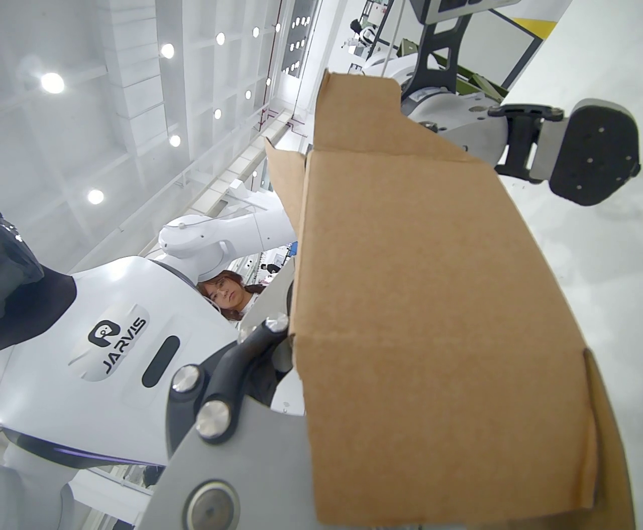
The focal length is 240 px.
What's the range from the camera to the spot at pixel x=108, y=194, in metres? It's 4.074 metres away.
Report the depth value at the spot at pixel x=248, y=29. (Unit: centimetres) Roughly 485.1 centimetres from the viewpoint.
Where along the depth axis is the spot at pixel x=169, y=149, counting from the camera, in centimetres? It's 472.1 centimetres away.
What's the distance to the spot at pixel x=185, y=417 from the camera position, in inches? The depth is 2.4 inches.
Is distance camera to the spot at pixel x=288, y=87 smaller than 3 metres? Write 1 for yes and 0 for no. 0
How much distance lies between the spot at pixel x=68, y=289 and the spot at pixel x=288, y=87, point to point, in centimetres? About 702.2 centimetres apart.
